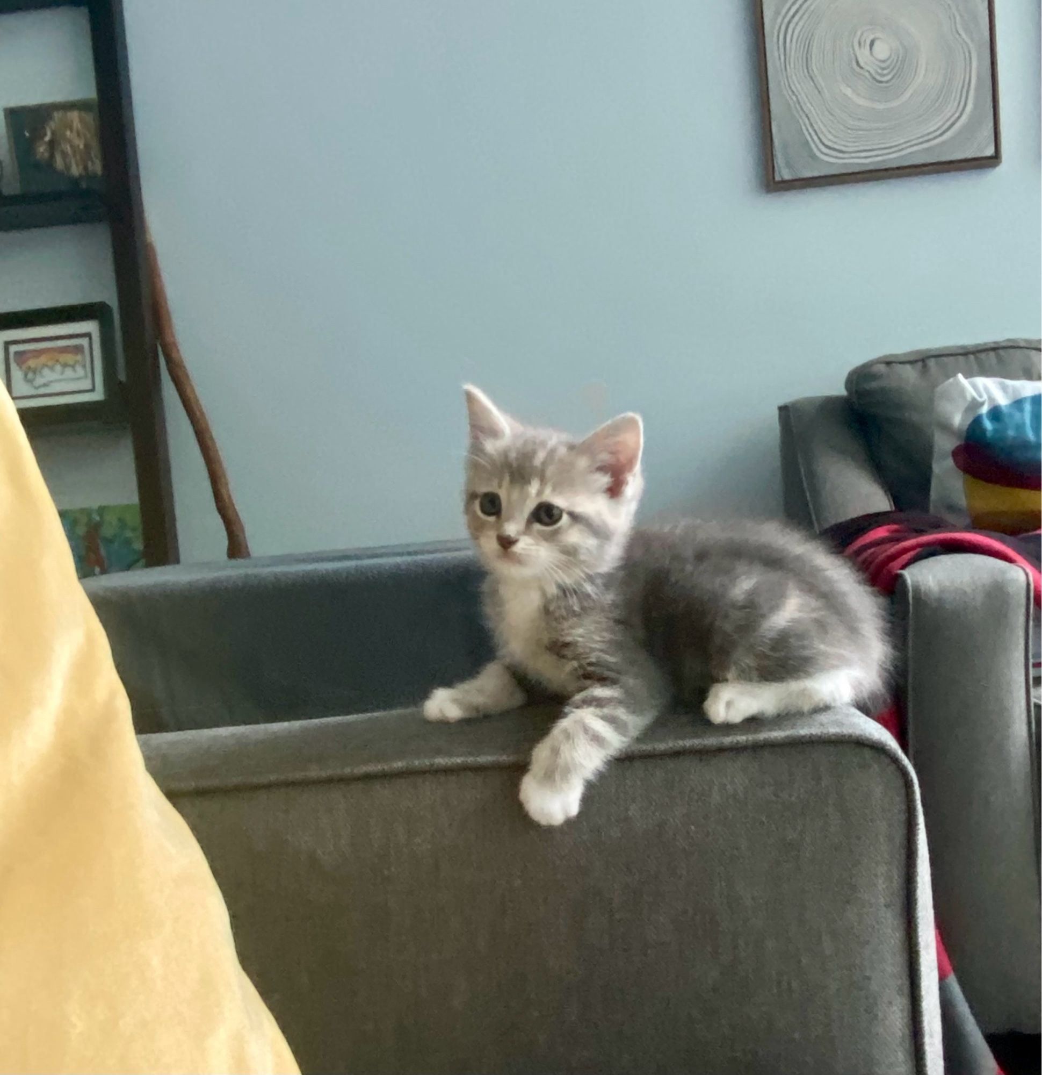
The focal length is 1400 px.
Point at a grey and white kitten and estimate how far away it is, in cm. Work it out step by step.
Position in the image: (639, 605)
Edges: (475, 544), (881, 686)
Size in pixels = √((881 - 475)² + (686 - 544)²) = 430 px
Real size ≈ 22.0 cm
Distance = focal length · real size / size in pixels = 1400 · 22.0 / 430 = 71.6 cm
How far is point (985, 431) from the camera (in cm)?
96.5
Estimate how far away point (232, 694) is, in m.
0.888
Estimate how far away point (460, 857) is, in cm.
57.5
